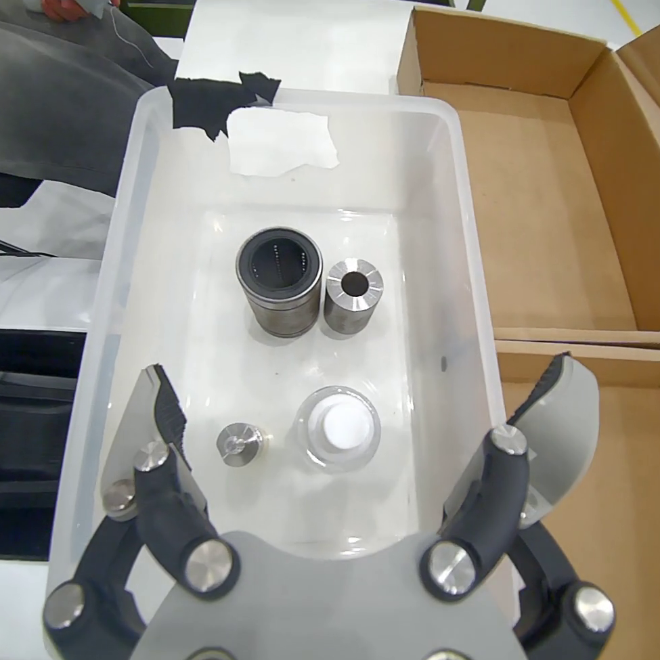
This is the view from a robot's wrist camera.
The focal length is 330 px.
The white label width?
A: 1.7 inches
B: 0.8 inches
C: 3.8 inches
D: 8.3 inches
A
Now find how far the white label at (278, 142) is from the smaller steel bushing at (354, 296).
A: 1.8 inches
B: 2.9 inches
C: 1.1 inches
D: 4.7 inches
D
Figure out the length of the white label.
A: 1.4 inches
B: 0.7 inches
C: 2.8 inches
C
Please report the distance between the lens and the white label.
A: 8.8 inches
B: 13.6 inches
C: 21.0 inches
A
